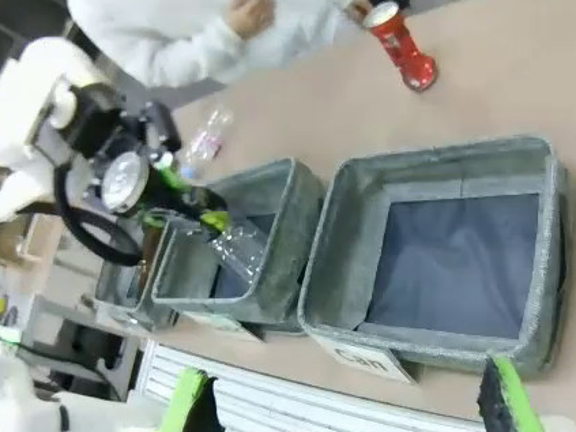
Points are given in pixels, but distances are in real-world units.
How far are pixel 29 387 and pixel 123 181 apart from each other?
2.279 feet

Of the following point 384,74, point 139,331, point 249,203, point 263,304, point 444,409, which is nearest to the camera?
point 444,409

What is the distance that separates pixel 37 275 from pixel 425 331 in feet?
7.222

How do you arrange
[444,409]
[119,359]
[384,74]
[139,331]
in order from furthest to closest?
[119,359] → [139,331] → [384,74] → [444,409]

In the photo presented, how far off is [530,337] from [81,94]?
502mm

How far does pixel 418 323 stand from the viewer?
53.1 cm

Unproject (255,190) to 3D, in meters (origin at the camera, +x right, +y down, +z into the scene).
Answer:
(-0.053, -0.042, 0.801)

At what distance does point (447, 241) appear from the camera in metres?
0.547

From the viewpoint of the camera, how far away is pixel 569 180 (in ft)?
1.502

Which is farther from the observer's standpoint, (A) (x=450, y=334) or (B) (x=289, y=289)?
(B) (x=289, y=289)

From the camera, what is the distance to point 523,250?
1.549 feet

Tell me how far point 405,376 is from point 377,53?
531 mm

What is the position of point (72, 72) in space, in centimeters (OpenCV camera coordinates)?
(-25.5, -16.9, 53.2)

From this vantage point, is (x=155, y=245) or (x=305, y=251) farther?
(x=155, y=245)

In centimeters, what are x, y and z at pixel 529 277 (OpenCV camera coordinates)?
(24.3, 6.0, 45.6)

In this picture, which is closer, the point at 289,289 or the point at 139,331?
the point at 289,289

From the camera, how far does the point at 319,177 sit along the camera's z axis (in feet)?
2.288

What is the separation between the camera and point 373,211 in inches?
24.97

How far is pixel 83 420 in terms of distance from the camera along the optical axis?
0.947 meters

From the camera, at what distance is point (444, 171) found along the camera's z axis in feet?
1.820

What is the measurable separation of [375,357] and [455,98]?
360 mm

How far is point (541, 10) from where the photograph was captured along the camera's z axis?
1.880 ft

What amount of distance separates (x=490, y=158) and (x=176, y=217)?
33.3 centimetres
